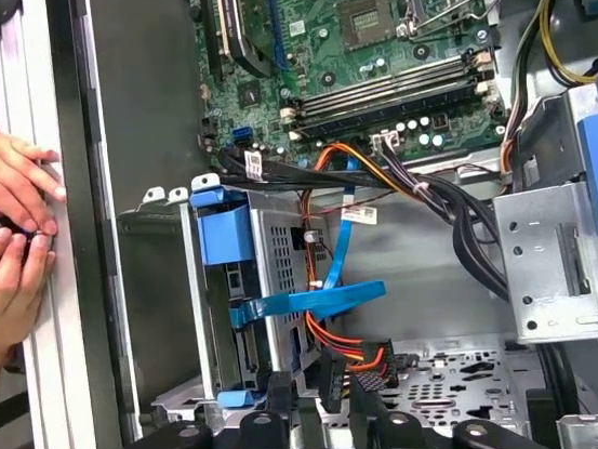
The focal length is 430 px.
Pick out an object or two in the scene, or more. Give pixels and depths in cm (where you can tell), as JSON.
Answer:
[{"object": "blue flat cable", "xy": [308, 302]}, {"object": "black connector", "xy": [368, 355], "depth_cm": 21.9}]

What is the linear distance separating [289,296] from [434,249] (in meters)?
0.198

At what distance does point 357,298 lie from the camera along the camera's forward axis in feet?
0.634

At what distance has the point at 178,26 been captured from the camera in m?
0.383

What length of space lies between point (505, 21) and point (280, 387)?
318 millimetres

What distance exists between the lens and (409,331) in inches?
13.71

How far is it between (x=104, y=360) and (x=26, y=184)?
0.323 meters

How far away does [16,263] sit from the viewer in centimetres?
44.2

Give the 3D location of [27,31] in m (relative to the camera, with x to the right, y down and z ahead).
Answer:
(-0.326, -0.231, 0.508)

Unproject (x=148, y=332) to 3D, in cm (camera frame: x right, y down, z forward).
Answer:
(-9.6, 6.9, 27.2)

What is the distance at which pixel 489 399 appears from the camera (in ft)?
0.744

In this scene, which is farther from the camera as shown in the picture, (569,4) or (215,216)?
(569,4)

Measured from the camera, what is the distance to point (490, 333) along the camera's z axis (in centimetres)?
32.8

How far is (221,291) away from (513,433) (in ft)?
0.522

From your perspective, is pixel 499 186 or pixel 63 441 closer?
pixel 499 186

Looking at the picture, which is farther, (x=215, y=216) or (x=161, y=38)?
(x=161, y=38)

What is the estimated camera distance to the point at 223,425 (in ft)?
0.724

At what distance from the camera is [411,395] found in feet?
0.832
